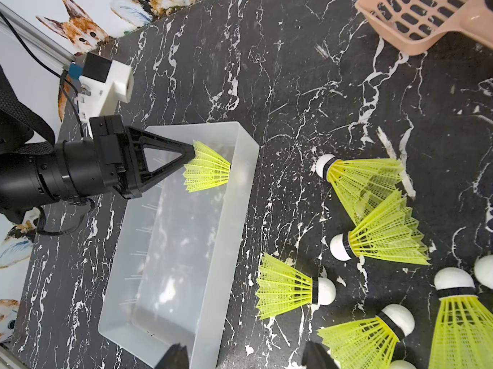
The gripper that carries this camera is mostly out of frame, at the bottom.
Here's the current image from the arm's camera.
Question: So if I just push forward from here, do I pass within 3 cm of the translucent frosted storage box near (x=232, y=230)? Yes or no?
Answer: No.

Question: How far should I advance the hand so its fingertips are level with the translucent frosted storage box near (x=232, y=230)? Answer in centimeters. Leave out the unit.
Answer: 20.3

